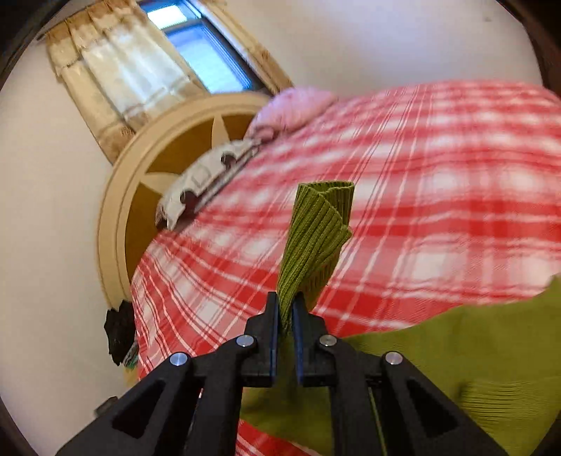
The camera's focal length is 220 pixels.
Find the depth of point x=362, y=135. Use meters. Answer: approximately 0.572 m
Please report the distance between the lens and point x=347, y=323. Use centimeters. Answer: approximately 24.0 cm
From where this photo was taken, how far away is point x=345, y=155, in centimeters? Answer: approximately 53.7 cm
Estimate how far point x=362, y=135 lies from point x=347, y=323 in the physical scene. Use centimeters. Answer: approximately 56.4 cm
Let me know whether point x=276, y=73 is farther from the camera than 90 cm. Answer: yes
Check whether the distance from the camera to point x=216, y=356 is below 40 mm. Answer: no
